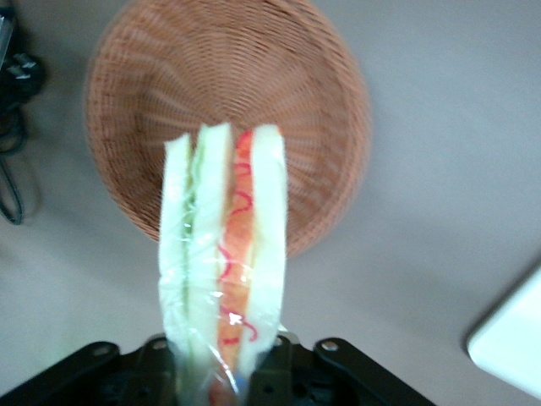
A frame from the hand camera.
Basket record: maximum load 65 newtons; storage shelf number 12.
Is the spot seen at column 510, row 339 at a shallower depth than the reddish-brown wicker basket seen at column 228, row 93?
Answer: No.
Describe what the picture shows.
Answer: A black gripper holds a sandwich in clear plastic wrap above a pale surface, with a round brown wicker basket behind it, a black cable at the left and a white object at the right.
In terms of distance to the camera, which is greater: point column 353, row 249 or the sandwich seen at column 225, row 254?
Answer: Point column 353, row 249.
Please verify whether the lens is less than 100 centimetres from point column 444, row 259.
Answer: Yes.
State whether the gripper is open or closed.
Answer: Closed on an item
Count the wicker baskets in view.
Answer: One
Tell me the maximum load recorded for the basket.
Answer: The basket's recorded maximum load is 65 newtons.
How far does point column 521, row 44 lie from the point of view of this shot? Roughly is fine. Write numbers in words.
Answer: Thirty-two centimetres.
